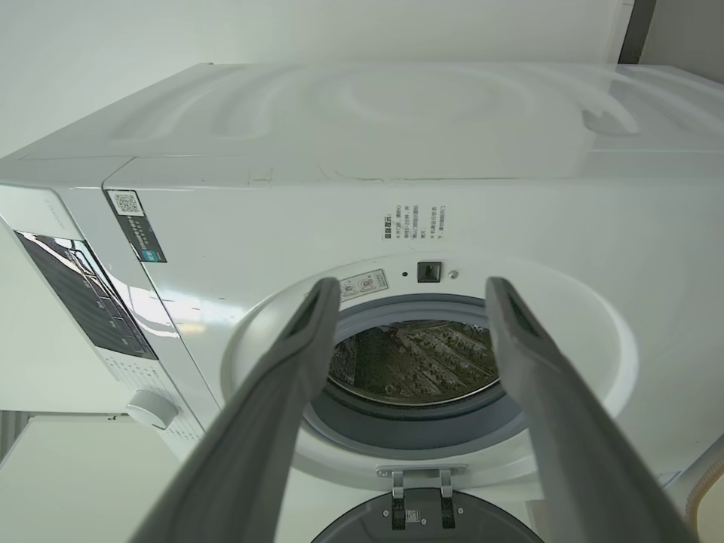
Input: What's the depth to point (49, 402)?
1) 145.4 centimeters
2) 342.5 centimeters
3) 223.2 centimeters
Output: 1) 145.4 centimeters
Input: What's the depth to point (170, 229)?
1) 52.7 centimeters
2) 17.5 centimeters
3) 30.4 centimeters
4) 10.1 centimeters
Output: 3) 30.4 centimeters
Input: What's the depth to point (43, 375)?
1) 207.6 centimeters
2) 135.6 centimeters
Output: 2) 135.6 centimeters
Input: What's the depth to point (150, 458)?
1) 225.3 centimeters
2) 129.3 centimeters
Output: 2) 129.3 centimeters
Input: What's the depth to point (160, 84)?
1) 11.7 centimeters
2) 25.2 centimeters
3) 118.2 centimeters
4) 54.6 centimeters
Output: 4) 54.6 centimeters
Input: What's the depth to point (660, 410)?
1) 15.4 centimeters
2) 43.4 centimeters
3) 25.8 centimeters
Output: 2) 43.4 centimeters
